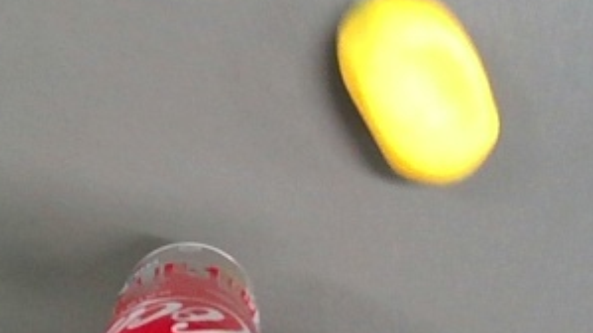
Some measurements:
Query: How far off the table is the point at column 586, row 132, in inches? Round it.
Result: 0
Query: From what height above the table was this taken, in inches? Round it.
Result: 14
